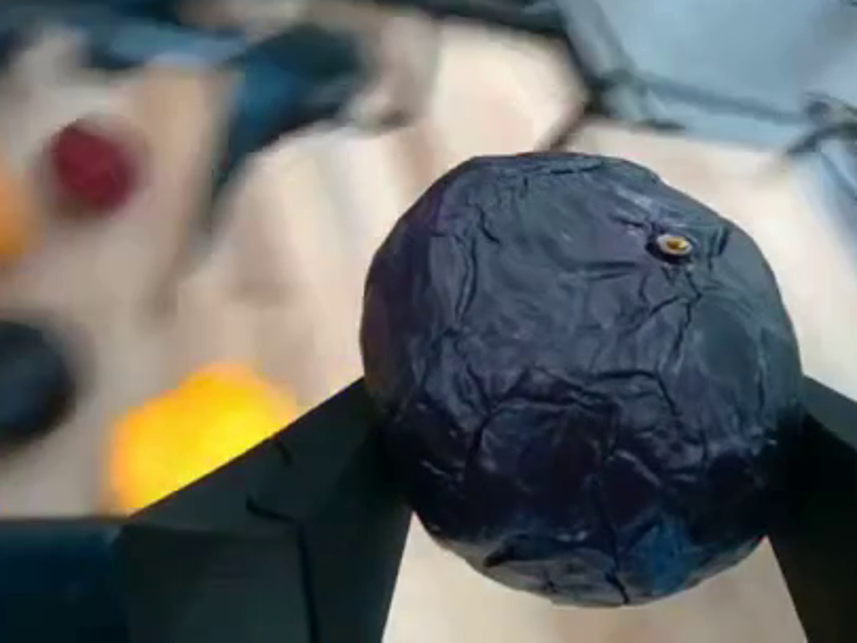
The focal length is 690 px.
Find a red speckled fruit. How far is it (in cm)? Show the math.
Pixel: (96, 168)
Endpoints: (63, 202), (115, 137)
Apparent size = √((115 − 63)² + (202 − 137)²) = 83 px
True size ≈ 4.1 cm
Distance = focal length × true size / apparent size = 690 × 4.1 / 83 = 34.1 cm
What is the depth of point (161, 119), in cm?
42.6
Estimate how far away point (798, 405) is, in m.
0.082
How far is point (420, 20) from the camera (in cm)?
62.2
